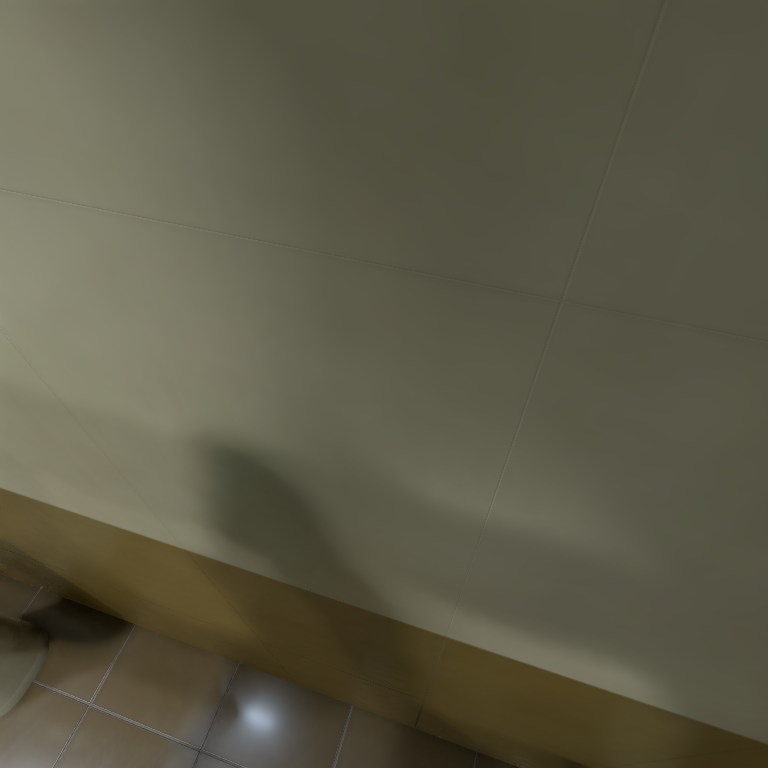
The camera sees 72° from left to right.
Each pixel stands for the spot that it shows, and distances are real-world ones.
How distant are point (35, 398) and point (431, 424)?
30.3cm

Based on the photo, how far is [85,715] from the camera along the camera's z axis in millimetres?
1263

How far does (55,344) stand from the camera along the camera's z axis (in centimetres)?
30.6

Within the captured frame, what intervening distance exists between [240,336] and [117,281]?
0.06 metres

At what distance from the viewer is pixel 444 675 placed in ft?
2.22

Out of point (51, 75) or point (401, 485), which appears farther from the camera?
point (401, 485)

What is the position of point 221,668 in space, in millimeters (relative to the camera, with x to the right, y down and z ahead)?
(-407, 712, 1322)

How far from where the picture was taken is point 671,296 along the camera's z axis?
15.8 centimetres

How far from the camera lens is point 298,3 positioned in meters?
0.13

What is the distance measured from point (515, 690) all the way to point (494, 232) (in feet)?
2.05

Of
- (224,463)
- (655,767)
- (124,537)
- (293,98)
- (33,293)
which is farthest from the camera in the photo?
(655,767)

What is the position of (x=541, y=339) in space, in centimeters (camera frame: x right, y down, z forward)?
(5.6, -1.6, 18.7)

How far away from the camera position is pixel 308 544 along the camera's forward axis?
1.451 feet

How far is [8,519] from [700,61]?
37.70 inches

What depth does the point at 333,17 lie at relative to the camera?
0.421ft

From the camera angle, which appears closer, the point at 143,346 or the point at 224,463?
the point at 143,346

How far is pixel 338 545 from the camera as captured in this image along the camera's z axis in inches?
16.58

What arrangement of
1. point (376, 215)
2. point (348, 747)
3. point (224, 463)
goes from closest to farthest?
1. point (376, 215)
2. point (224, 463)
3. point (348, 747)

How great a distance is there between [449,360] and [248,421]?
0.14m

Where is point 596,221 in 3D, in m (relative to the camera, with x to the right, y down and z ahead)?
(0.059, -0.045, 0.147)

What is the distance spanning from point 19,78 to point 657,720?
68.5cm

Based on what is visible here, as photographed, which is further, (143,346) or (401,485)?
(401,485)

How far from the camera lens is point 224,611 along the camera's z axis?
0.82 metres
